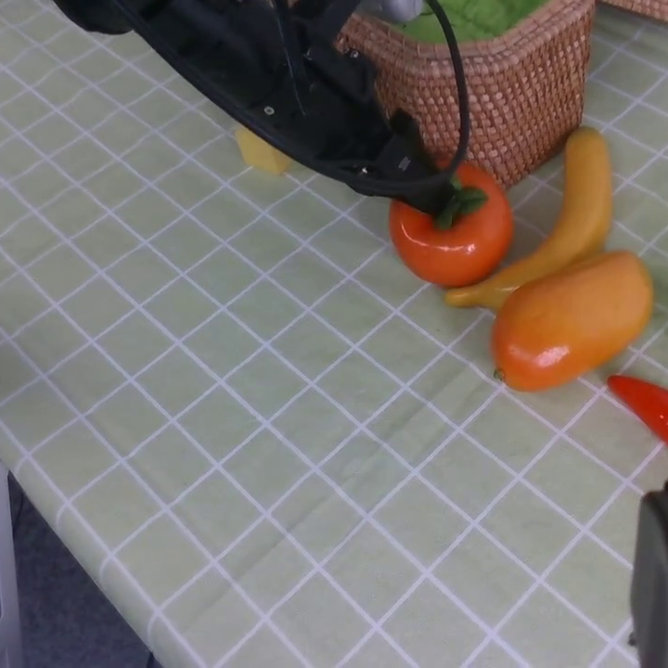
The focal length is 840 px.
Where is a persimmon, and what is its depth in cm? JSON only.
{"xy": [455, 244], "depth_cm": 54.1}
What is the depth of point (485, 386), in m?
0.542
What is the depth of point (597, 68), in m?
0.709
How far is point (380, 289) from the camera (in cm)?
59.7
